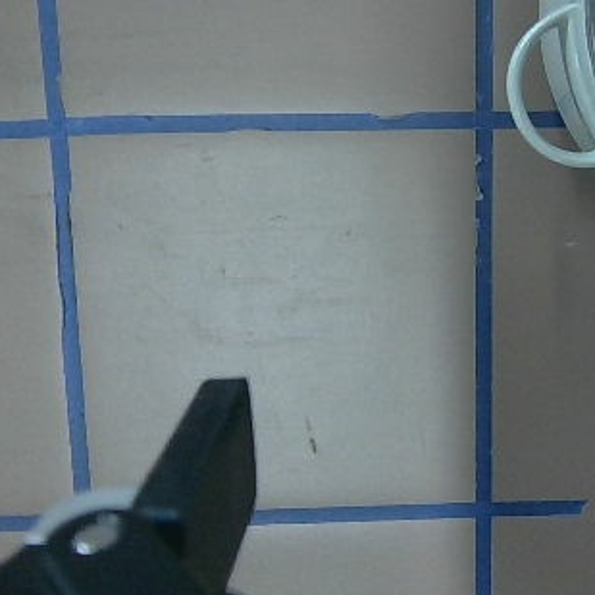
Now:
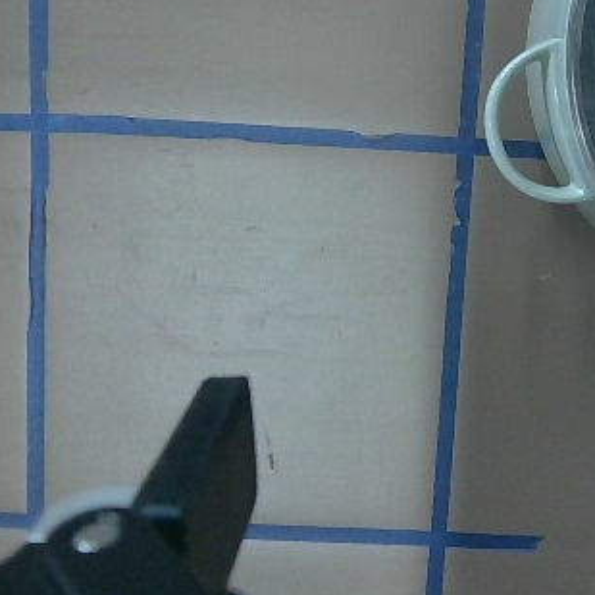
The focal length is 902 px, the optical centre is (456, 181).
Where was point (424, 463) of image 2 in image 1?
[464, 436]
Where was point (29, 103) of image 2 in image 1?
[45, 108]
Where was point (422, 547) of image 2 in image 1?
[468, 519]
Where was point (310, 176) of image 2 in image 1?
[331, 160]
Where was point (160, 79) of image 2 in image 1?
[175, 75]
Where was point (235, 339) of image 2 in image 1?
[269, 328]
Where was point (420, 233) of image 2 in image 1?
[444, 210]
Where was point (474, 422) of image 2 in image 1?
[511, 393]
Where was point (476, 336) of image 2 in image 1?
[507, 307]
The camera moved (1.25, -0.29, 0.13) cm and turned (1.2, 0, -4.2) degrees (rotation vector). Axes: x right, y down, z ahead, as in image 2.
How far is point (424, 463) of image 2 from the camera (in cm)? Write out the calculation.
Same point in image 1: (464, 436)
Lens distortion: small
With the camera's turn undone = (464, 436) rotated by (-1.2, 0, 4.2) degrees = (445, 456)
Shift in x = 445 − 424 = 21 px
Pixels from centre = 445 − 456 = -11 px
Depth = (focal length × move right − pixels from centre × move ahead) / shift = (902 × 1.25 − (-11) × 0.13) / 21 = (1127.5 − (-1.43)) / 21 = 1128.93 / 21 = 53.8 cm
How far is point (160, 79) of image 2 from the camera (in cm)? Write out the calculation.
Same point in image 1: (175, 75)
Lens distortion: small
With the camera's turn undone = (175, 75) rotated by (-1.2, 0, 4.2) degrees = (184, 74)
Shift in x = 184 − 160 = 24 px
Pixels from centre = 184 − 456 = -272 px
Depth = (focal length × move right − pixels from centre × move ahead) / shift = (902 × 1.25 − (-272) × 0.13) / 24 = (1127.5 − (-35.36)) / 24 = 1162.86 / 24 = 48.5 cm
